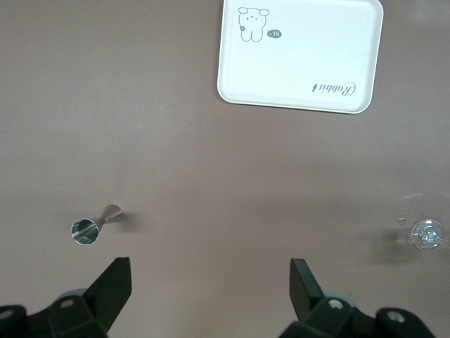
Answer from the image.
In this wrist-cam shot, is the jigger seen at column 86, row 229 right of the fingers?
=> No
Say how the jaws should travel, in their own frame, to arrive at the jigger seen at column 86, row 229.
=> Left: 237 millimetres / down: 66 millimetres / forward: 308 millimetres
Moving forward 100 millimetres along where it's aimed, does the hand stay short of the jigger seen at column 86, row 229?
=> Yes
